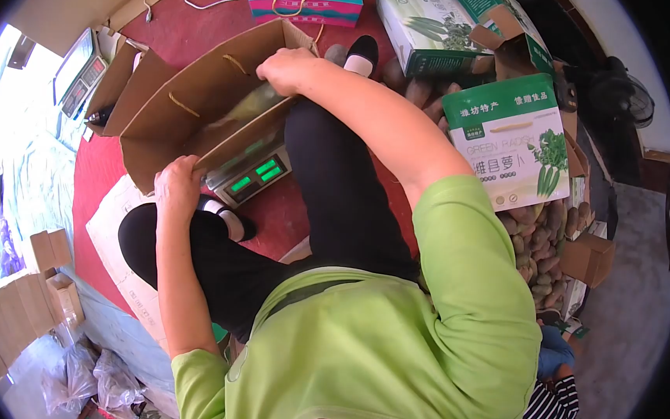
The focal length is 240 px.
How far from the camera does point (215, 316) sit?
0.39 metres

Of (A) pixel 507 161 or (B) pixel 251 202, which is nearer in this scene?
(A) pixel 507 161

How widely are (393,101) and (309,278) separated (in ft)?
0.92

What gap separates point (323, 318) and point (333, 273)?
10.2 centimetres

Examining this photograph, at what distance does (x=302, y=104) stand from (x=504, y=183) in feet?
1.85

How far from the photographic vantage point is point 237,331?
385mm

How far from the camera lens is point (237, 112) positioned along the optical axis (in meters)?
0.42

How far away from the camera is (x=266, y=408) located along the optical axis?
0.532ft

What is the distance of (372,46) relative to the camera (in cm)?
54.7

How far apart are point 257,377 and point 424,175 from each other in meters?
0.26

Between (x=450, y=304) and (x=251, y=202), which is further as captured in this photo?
(x=251, y=202)

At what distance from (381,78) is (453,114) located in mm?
256

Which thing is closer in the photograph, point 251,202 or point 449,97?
point 449,97

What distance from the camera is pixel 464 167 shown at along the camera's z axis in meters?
0.19

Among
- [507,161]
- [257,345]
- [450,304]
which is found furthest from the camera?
[507,161]

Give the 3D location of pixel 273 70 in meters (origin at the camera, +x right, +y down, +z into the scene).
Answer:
(-0.081, -0.190, 0.278)

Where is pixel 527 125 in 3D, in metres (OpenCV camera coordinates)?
(0.492, -0.215, 0.433)

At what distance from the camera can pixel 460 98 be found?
1.645 ft

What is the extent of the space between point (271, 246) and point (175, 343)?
0.48 meters

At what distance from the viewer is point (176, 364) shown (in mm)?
210

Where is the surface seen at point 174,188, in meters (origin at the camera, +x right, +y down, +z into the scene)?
(-0.215, -0.030, 0.268)

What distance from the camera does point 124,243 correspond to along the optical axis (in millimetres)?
265

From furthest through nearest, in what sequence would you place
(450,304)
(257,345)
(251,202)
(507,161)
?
(251,202), (507,161), (257,345), (450,304)
